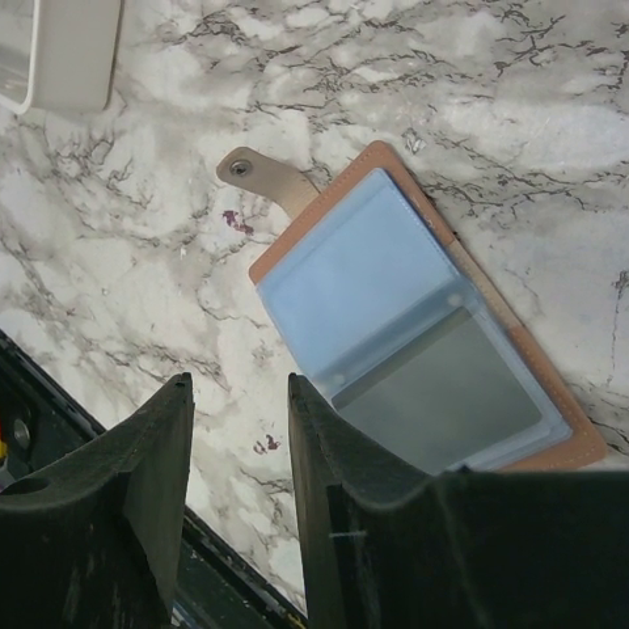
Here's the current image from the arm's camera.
Q1. If the image were cropped to keep only x < width / 2, would the part of the white tray at (47, 51) be cut out?
A1. No

Q2. Suppose I mirror this picture across its horizontal axis. Would the white tray at (47, 51) then appear on the right or left?
A2. Left

